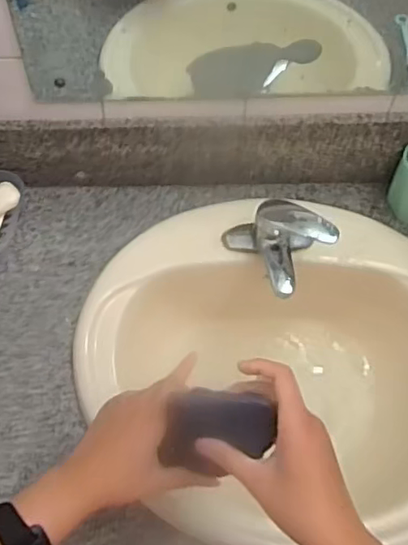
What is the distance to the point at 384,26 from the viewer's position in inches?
42.21

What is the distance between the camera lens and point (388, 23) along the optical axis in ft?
3.515

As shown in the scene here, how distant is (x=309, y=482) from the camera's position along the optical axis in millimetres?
480

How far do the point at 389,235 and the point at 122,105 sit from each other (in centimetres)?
43.4

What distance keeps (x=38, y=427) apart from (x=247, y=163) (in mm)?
462

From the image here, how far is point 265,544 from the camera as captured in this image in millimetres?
695

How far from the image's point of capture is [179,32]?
107.0 cm

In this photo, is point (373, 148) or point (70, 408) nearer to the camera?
point (70, 408)

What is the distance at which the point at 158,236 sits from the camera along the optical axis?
0.849 metres

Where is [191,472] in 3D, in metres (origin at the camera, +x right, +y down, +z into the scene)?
(-0.017, 0.173, 0.570)

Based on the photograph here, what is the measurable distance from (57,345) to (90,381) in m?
0.068

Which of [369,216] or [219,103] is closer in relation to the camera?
[219,103]

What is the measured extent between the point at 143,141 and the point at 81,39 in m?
0.393

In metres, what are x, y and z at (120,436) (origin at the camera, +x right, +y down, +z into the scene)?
(-0.082, 0.146, 0.569)

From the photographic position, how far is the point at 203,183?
2.933 feet

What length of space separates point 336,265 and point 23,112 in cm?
48.8

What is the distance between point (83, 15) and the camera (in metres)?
1.051

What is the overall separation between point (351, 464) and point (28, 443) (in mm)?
385

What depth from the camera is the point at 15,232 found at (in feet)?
2.707

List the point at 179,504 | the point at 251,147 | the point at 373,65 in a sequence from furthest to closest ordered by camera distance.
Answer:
the point at 373,65 → the point at 251,147 → the point at 179,504

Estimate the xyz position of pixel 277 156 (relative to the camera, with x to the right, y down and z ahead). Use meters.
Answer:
(0.108, -0.176, 0.846)

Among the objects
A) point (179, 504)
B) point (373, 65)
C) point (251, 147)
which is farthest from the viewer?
point (373, 65)

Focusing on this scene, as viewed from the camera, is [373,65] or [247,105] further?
[373,65]
